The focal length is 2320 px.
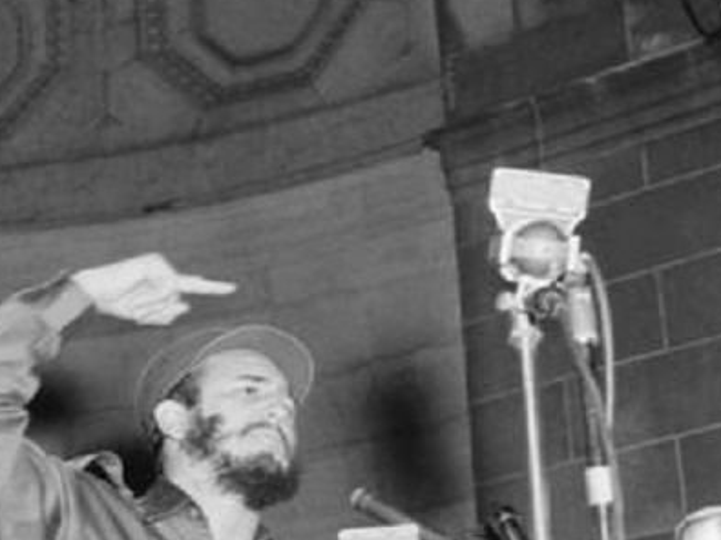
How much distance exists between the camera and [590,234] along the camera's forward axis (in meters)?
7.83

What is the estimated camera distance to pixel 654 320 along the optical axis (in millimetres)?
7556

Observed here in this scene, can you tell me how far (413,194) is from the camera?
28.0 ft

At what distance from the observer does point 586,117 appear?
310 inches

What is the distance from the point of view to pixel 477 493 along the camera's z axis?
305 inches

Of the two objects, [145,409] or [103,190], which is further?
[103,190]

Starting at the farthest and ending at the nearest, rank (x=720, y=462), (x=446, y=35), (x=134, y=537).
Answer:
(x=446, y=35), (x=720, y=462), (x=134, y=537)

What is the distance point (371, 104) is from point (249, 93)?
55 cm

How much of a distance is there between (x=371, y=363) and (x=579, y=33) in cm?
139

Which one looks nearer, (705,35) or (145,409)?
(145,409)

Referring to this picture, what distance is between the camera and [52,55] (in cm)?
944

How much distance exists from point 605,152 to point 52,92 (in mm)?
2587

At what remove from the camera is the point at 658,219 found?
7.69 meters

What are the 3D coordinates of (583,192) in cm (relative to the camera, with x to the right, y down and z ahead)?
(33, -12, 349)

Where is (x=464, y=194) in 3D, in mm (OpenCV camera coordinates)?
(357, -261, 8057)

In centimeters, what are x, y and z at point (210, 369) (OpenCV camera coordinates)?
(-37, 25, 574)

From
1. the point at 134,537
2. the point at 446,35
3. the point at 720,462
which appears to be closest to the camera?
the point at 134,537

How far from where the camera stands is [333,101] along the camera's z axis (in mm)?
8973

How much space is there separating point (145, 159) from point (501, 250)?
574 centimetres

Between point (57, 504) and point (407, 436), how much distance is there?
126 inches

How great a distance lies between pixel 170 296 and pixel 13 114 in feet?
16.3

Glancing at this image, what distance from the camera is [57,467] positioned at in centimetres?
513

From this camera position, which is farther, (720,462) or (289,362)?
(720,462)
